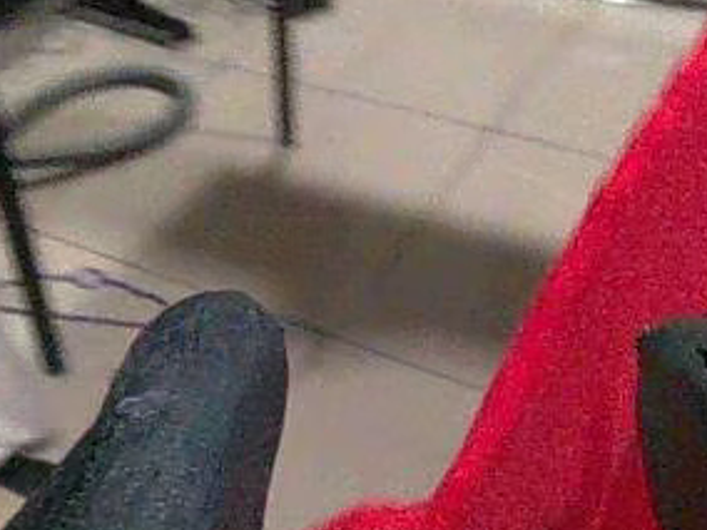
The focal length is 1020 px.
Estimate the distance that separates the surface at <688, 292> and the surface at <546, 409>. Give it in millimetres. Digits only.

43

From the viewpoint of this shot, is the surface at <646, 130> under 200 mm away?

Yes

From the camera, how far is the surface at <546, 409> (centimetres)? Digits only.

15.4

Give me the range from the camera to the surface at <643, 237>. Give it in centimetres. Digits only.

16.4

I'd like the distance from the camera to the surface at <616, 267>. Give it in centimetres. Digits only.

16.1

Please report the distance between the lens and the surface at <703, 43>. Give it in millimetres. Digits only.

166

